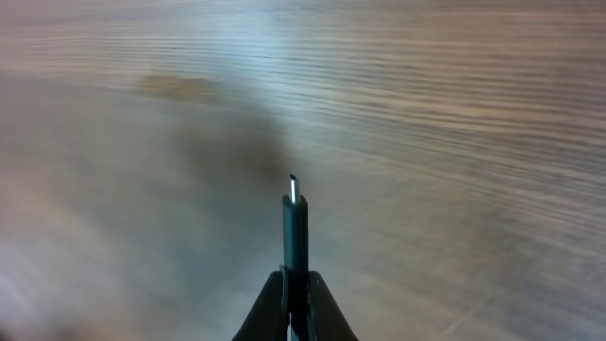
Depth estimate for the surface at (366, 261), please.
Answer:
17.4 centimeters
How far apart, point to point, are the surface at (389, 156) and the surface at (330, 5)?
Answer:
8.6 centimeters
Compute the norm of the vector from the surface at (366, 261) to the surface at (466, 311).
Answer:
5.1 centimeters
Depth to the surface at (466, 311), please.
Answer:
15.3 centimeters
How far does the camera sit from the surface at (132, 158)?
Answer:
25.6 centimeters
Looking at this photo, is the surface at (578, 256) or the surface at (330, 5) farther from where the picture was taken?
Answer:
The surface at (330, 5)
